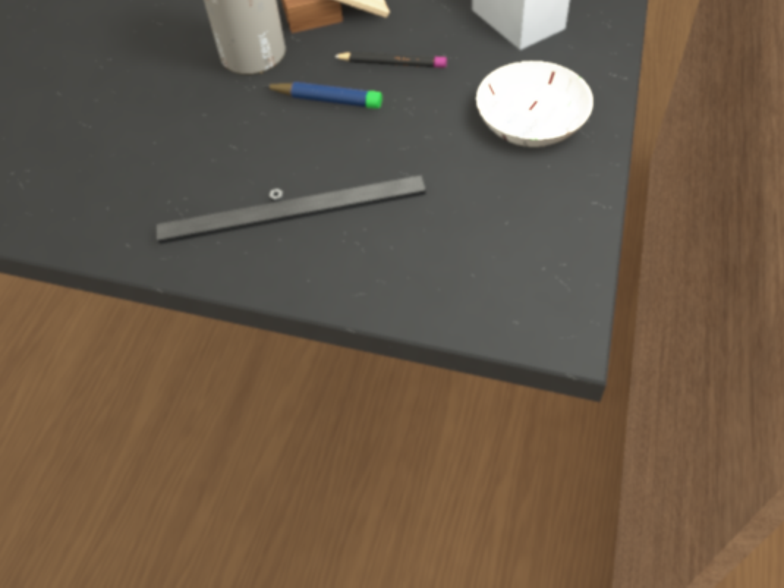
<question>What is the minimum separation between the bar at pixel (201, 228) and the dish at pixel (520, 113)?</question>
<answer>7.7 centimetres</answer>
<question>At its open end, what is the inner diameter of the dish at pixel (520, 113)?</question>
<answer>9.6 centimetres</answer>
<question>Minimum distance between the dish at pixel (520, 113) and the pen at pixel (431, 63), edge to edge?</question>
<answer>5.5 centimetres</answer>
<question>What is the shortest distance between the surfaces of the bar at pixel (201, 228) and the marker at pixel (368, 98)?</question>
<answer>9.4 centimetres</answer>
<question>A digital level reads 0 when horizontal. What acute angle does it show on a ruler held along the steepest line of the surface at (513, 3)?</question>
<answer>90°</answer>
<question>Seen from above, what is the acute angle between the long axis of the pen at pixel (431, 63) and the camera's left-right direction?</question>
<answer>10°</answer>
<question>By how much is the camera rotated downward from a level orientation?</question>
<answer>56°</answer>
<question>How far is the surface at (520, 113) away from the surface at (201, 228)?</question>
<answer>30.1 centimetres</answer>
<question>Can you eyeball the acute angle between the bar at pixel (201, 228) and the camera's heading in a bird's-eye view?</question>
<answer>83°</answer>
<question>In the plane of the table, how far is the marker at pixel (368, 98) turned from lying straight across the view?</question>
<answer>14°</answer>
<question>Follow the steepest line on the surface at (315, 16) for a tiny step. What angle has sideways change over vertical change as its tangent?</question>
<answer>0°</answer>
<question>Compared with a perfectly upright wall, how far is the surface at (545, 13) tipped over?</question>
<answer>0°</answer>
